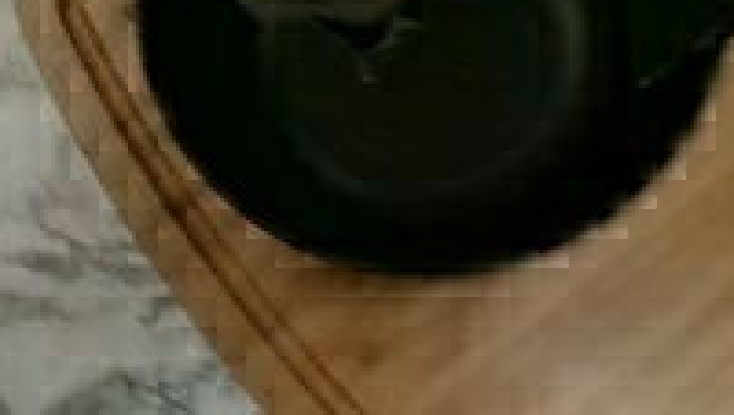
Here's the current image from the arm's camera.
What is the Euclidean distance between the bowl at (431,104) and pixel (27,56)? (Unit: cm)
15.5 centimetres
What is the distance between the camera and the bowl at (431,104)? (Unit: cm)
38.3 centimetres
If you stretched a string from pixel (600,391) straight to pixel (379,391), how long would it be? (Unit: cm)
7.0 centimetres
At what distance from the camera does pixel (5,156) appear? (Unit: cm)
41.4 centimetres
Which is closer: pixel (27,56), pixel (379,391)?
pixel (379,391)
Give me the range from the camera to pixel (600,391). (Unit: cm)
36.2 centimetres
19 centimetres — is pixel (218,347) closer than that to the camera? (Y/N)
N
